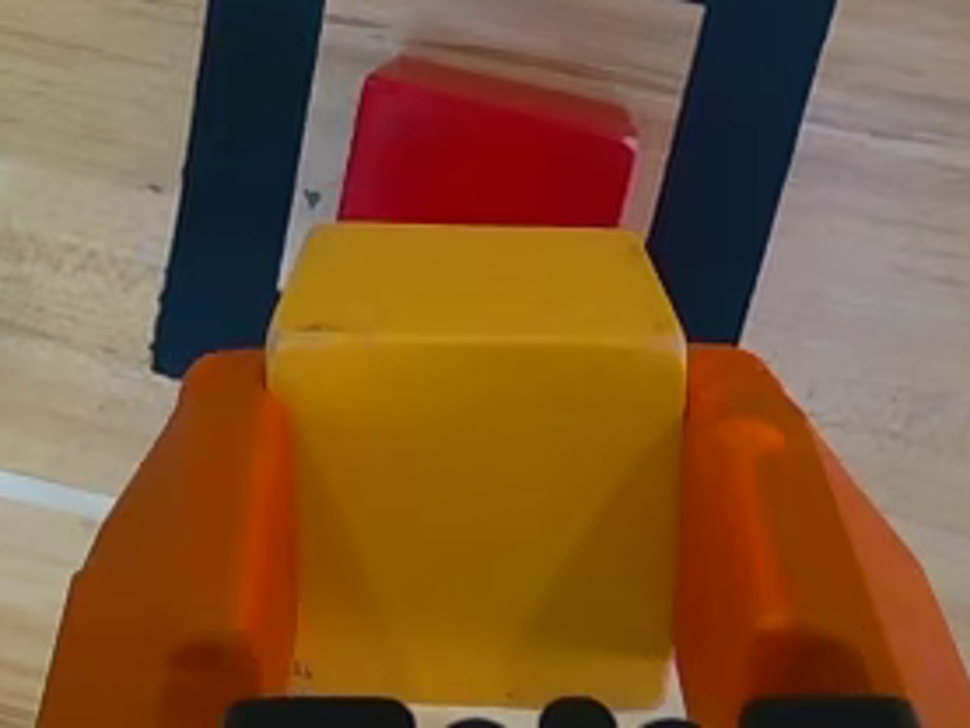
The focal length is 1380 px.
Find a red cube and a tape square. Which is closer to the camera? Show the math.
Red cube: pixel (492, 148), depth ≈ 19.3 cm
Tape square: pixel (243, 89), depth ≈ 23.7 cm
Compare the depths: 19.3 < 23.7
Answer: red cube
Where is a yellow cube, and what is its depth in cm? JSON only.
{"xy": [470, 463], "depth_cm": 13.4}
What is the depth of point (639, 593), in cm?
13.9
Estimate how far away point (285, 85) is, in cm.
23.6
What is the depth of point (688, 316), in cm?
23.9
